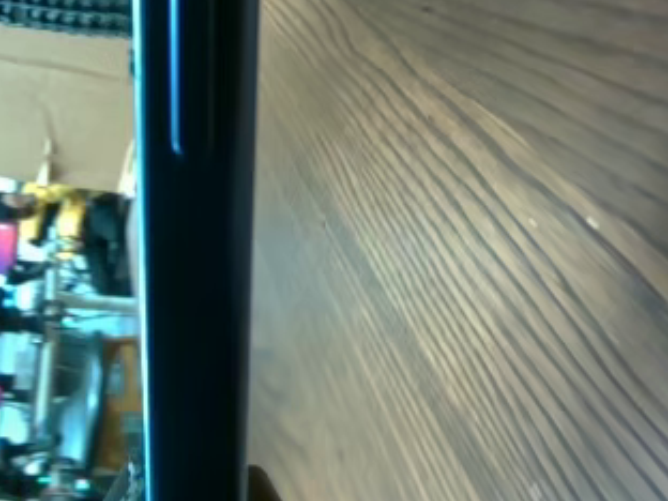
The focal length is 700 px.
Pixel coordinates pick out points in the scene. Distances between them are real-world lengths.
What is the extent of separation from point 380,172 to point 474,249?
0.063m

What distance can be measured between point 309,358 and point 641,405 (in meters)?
0.159

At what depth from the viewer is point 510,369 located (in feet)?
0.609

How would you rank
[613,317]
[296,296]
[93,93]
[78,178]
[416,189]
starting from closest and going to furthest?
[613,317] < [416,189] < [296,296] < [93,93] < [78,178]

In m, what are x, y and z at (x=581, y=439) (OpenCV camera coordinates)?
(0.053, 0.042, 0.163)

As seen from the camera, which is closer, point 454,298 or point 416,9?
point 454,298

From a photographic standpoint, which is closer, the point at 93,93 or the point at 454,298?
the point at 454,298

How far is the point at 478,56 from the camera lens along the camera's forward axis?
0.695 feet

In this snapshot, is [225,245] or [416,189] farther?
[416,189]

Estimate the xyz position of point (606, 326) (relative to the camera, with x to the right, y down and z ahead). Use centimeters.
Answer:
(5.7, 1.6, 16.0)

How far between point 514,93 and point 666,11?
0.045 meters

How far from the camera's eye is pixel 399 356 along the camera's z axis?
23.2 centimetres

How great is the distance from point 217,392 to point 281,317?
0.264 m

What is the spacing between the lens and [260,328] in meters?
0.347

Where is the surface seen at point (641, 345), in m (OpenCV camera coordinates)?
(0.061, 0.019, 0.152)

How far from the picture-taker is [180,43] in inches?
1.99

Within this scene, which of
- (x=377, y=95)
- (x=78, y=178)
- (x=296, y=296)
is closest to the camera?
(x=377, y=95)

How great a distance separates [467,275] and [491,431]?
43 mm

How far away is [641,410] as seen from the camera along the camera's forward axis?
0.495ft

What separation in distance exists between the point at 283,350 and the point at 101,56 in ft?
2.069

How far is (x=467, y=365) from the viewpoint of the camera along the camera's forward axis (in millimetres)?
200

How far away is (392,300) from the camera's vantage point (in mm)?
239

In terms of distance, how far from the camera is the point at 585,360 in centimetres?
16.5
